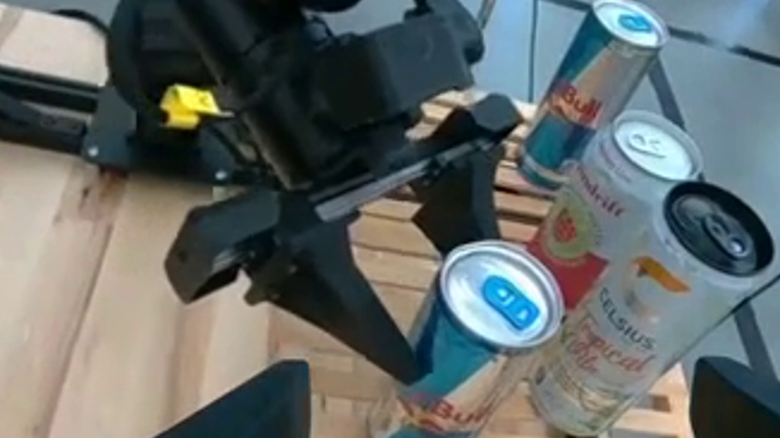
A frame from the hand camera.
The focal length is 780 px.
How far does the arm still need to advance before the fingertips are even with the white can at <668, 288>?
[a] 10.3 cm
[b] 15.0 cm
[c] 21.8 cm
c
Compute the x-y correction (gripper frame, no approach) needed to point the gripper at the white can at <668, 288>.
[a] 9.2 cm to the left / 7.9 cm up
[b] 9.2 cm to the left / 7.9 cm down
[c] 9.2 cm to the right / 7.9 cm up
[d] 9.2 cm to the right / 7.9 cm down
d
